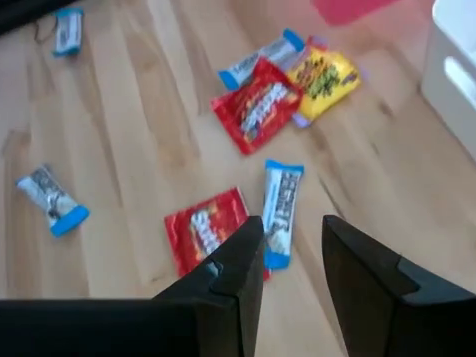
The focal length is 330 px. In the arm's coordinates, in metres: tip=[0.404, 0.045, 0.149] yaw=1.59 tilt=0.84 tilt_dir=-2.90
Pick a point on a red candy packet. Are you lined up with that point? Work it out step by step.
Red candy packet: at (254, 110)
Where the gripper would land if it went straight down: (331, 290)
Offset right in the picture ≈ -0.057 m
Offset up in the picture ≈ 0.158 m
Picture right, in the arm's axes = (cos(yaw), sin(yaw)) = (cos(1.59), sin(1.59)) = (-0.019, 1.000)
Picture up, in the arm's axes = (-sin(yaw), cos(yaw)) = (-1.000, -0.019)
Move = offset right × picture right + offset up × picture up = -0.057 × (-0.019, 1.000) + 0.158 × (-1.000, -0.019) = (-0.157, -0.060) m
New position = tip + move = (0.404, 0.045) + (-0.157, -0.060) = (0.247, -0.015) m
Distance to move = √((-0.157)² + (-0.060)²) = 0.168 m
Lined up (within 0.02 m)? 0.168 ≥ 0.02, so no
